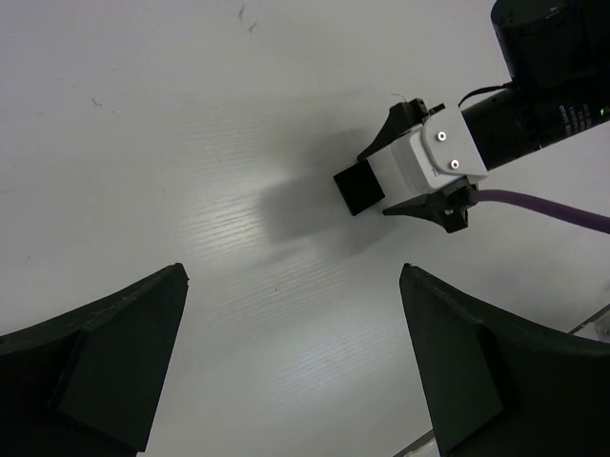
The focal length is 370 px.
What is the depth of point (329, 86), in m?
0.40
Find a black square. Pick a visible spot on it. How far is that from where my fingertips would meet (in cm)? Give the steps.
Where the fingertips would meet: pixel (291, 275), depth: about 14.9 cm
Black square: pixel (358, 185), depth: about 40.3 cm
Ahead = object depth - fingertip depth = 40.3 - 14.9 = 25.4 cm
Right of the fingertips: about 6.1 cm
Down from the fingertips: about -6.6 cm
Straight-line distance = sqrt(ahead^2 + right^2 + down^2) = sqrt(25.4^2 + 6.1^2 + (-6.6)^2) = 26.9 cm
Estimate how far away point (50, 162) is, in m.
0.28
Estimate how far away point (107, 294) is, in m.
0.29
